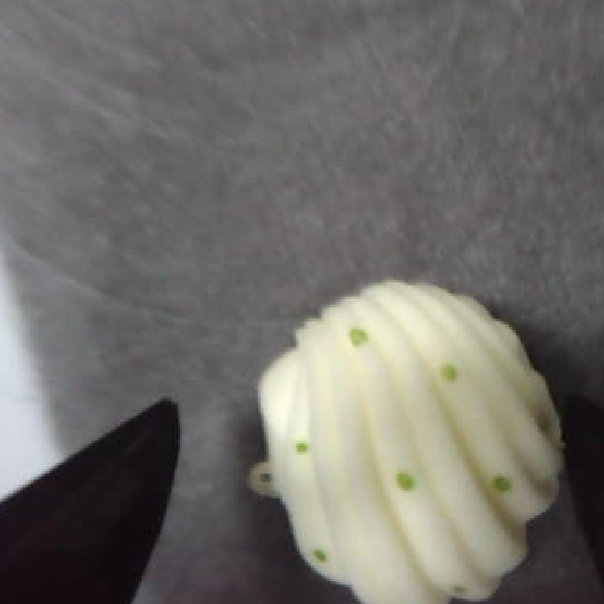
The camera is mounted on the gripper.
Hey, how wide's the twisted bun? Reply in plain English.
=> Approximately 49 mm.
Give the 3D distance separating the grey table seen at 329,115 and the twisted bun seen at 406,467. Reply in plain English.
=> My estimate is 81 mm.
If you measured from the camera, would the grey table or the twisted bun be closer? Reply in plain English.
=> The twisted bun is the nearer one.
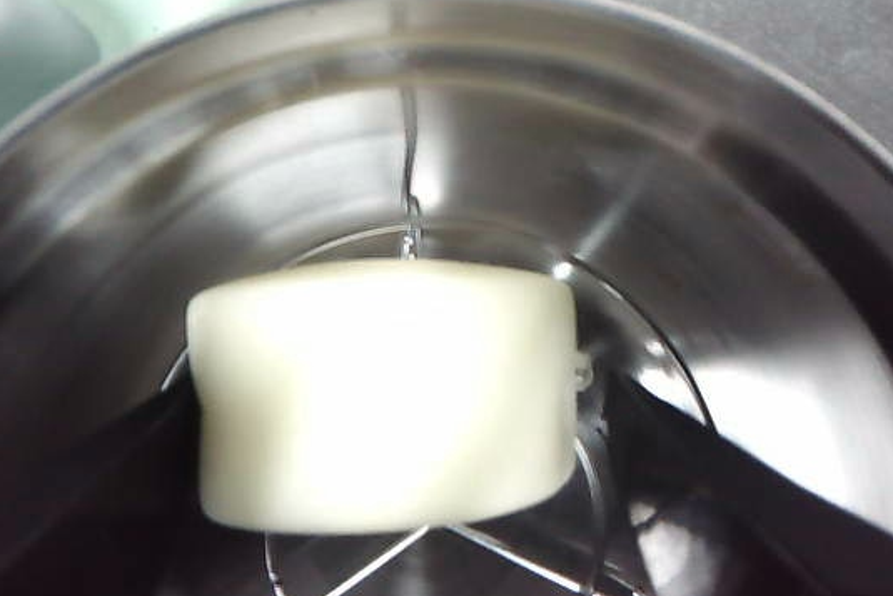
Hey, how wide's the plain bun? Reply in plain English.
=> Approximately 34 mm.
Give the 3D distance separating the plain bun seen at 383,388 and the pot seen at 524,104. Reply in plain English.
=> My estimate is 43 mm.
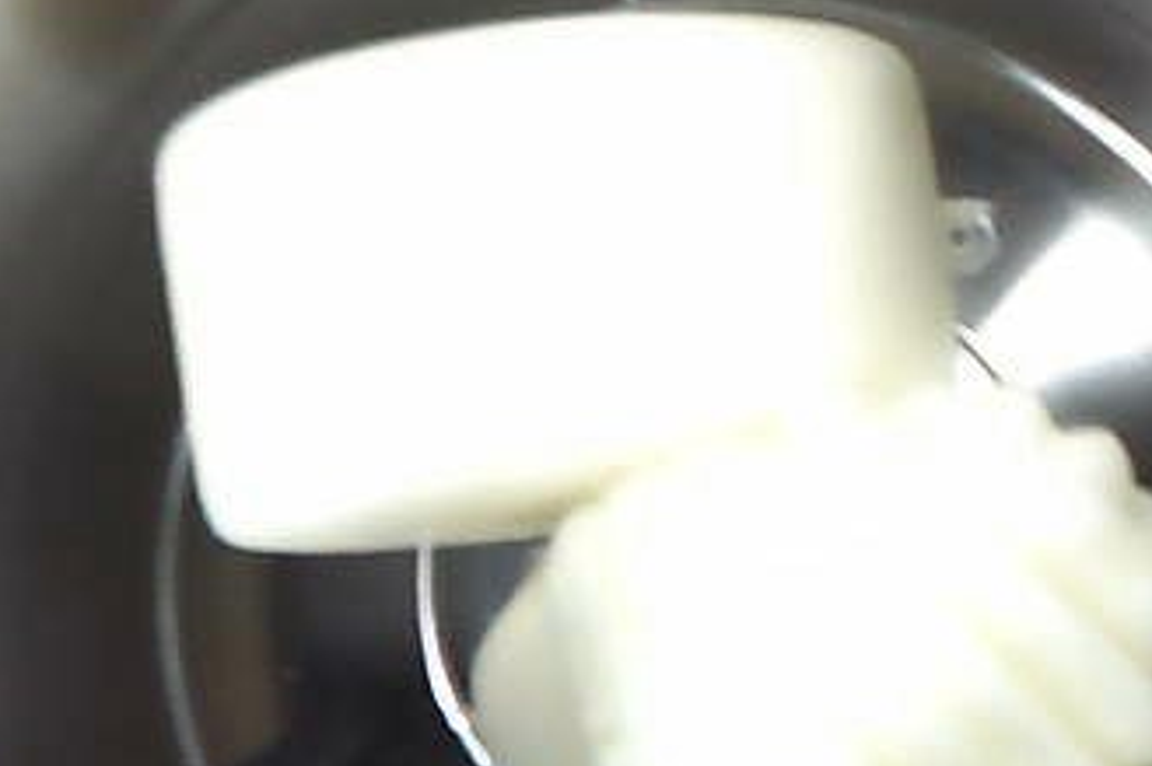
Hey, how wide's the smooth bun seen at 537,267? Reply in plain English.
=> Approximately 32 mm.
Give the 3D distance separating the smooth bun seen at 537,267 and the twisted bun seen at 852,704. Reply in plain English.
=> My estimate is 35 mm.
